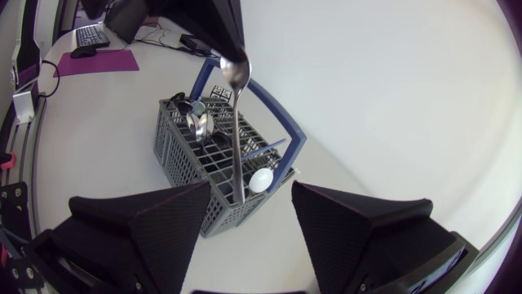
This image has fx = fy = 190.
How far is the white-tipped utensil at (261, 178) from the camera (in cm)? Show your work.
Physical size ≈ 3.3 cm
Endpoints: (255, 192), (267, 168)
Size in pixels = √((267 - 255)² + (192 - 168)²) = 27 px
Depth = focal length · physical size / size in pixels = 190 · 3.3 / 27 = 23.2 cm
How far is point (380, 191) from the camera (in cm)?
60.1
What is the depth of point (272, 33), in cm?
81.2
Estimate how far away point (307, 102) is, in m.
0.765
